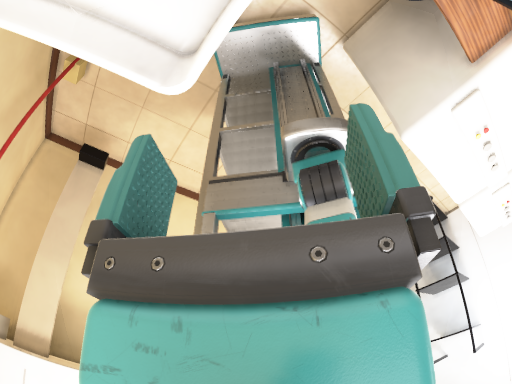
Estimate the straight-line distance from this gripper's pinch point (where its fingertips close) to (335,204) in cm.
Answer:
40.5

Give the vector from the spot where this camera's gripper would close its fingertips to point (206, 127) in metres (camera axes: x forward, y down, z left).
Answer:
(1.662, -0.430, 0.346)

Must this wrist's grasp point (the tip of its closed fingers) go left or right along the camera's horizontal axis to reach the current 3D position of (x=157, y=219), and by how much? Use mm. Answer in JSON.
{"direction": "left", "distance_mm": 45}

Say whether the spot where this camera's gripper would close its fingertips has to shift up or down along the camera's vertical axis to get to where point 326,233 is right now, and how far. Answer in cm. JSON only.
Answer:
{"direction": "down", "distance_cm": 3.4}

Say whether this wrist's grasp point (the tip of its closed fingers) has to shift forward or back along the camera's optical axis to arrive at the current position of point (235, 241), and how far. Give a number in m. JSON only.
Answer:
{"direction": "back", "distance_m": 0.061}

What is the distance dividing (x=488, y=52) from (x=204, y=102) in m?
1.550

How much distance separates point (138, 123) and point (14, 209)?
1127mm

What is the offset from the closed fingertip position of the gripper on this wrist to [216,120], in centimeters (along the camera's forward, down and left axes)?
(93.1, -27.5, 16.2)

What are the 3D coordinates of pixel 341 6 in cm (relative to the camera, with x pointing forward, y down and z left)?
(110.9, -98.7, -45.5)

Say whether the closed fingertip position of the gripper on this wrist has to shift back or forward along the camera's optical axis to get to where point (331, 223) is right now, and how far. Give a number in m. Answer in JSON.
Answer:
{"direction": "back", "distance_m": 0.062}

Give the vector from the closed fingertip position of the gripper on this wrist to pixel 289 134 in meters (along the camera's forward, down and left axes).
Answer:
(0.450, -0.106, -0.077)

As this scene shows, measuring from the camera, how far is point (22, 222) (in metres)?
1.291

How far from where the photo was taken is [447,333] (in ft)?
6.848

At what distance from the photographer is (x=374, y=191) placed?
0.091 metres

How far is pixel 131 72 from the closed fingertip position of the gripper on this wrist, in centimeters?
43.1

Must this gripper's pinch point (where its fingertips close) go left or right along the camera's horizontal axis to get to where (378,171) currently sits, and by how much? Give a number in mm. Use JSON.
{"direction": "right", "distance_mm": 44}

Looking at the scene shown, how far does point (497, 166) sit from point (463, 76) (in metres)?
0.494

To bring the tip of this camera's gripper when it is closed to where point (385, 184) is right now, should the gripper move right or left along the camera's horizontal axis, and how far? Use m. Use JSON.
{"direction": "right", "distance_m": 0.044}

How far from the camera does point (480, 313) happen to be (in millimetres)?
1861

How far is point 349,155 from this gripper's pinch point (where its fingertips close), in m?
0.049
